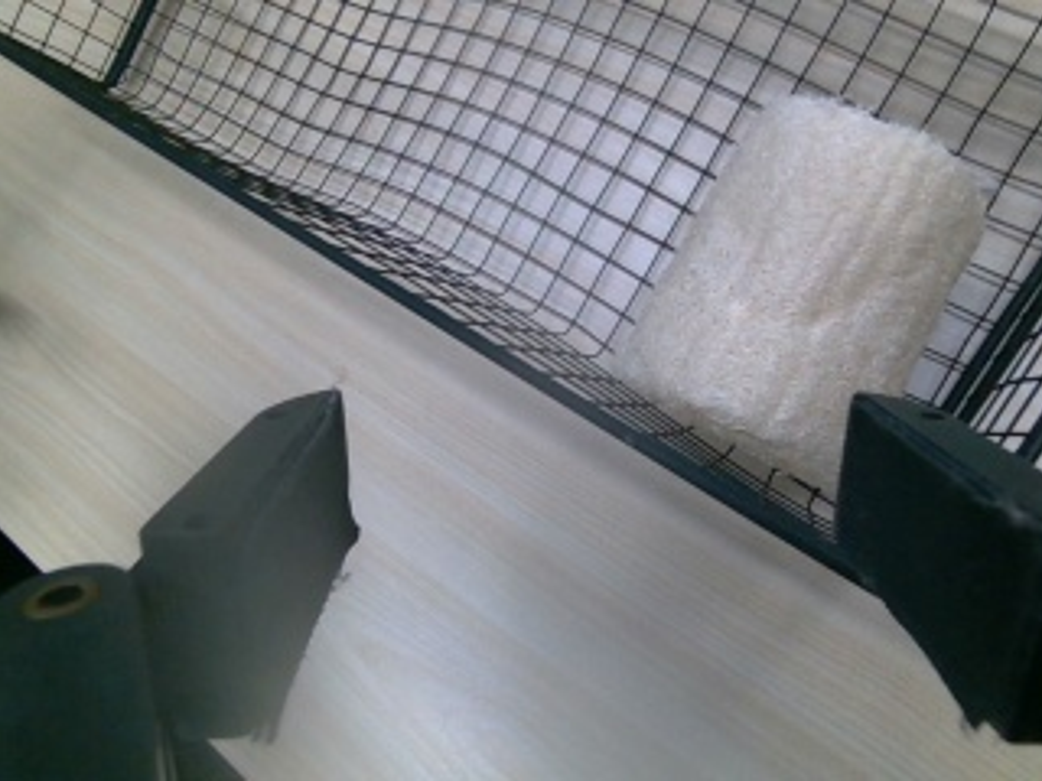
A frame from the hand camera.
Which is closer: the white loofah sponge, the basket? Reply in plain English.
Depth-wise, of the white loofah sponge and the basket, the nearer is the white loofah sponge.
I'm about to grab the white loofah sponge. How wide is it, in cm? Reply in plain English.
To grasp the white loofah sponge, the gripper must open about 5.7 cm.
